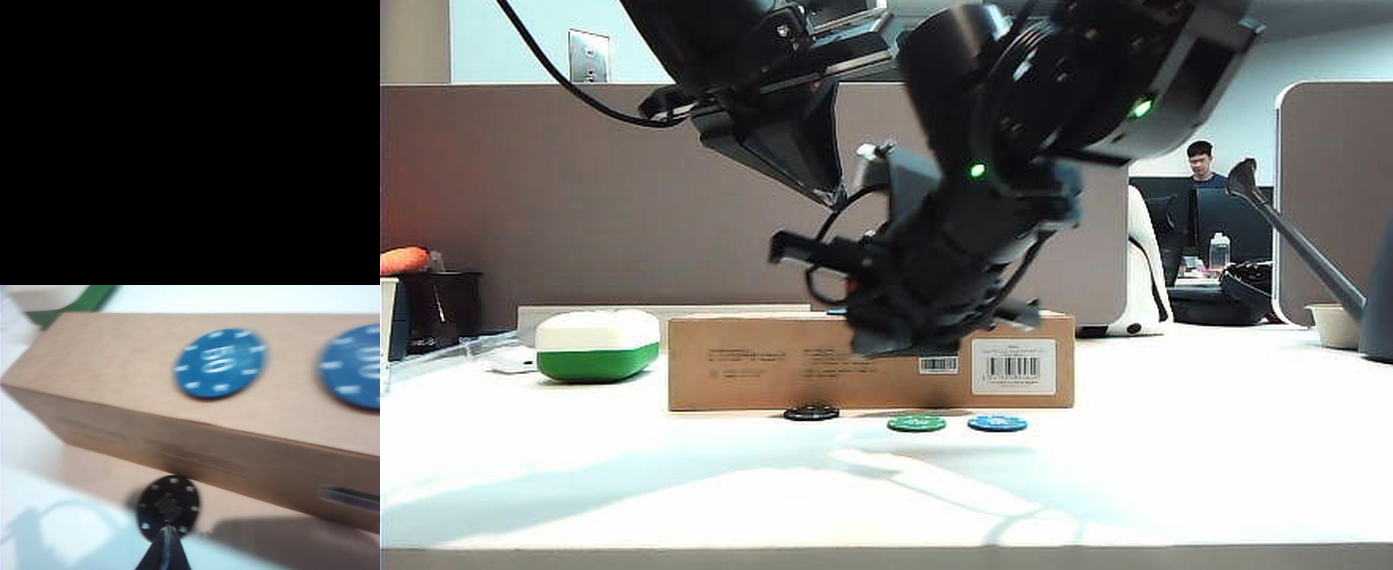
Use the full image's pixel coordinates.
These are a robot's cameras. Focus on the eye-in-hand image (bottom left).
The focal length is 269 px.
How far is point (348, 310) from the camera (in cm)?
20.3
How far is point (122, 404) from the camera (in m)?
0.12
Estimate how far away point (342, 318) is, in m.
0.11
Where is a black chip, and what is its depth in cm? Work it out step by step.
Position in the image: (167, 506)
Edges: (137, 510), (199, 502)
Apparent span = √((199 - 137)² + (510 - 502)²) = 63 px
True span ≈ 3.8 cm
Depth = focal length · true span / apparent span = 269 · 3.8 / 63 = 16.2 cm
